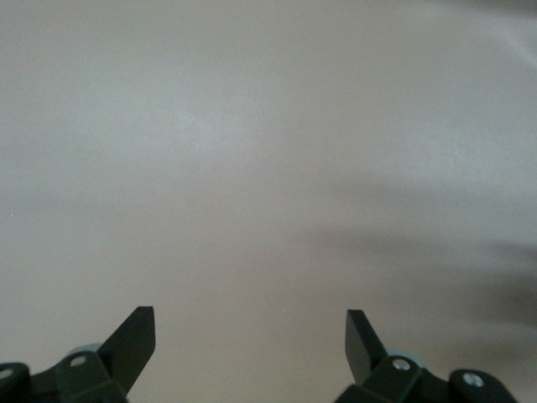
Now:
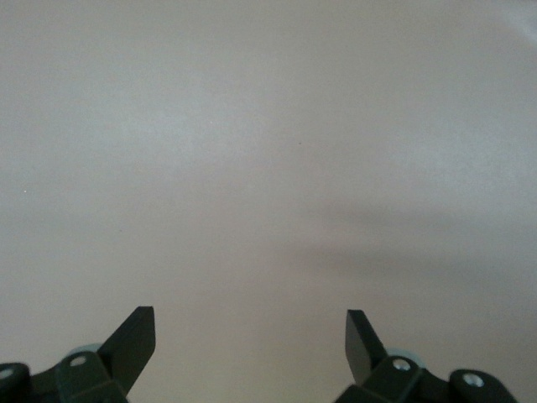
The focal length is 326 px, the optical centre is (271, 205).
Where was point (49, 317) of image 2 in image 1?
[40, 338]
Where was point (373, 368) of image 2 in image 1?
on the gripper
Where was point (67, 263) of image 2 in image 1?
[56, 285]
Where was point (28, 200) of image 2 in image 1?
[16, 223]
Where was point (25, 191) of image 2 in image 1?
[13, 215]
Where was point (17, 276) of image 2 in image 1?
[7, 298]
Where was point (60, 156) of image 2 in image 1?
[47, 180]
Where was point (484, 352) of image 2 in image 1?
hidden
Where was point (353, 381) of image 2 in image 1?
on the gripper
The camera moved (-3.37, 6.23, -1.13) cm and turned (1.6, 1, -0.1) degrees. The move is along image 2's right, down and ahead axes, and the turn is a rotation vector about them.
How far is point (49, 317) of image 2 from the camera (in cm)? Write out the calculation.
Same point in image 1: (40, 338)
Lens distortion: small
Without the rotation = (40, 338) rotated by (-1.6, -1, 0.1) degrees = (28, 350)
Parallax in y = 350 - 317 = 33 px
Pixels from centre = 350 - 205 = 145 px
Depth = (focal length * move down - pixels from centre * move ahead) / parallax = (326 * 6.23 - 145 * (-1.13)) / 33 = (2030.98 - (-163.85)) / 33 = 2194.83 / 33 = 66.5 cm
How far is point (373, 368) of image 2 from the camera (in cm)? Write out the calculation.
Same point in image 1: it moves with the camera, so can't triangulate
Estimated depth ~ 11.4 cm
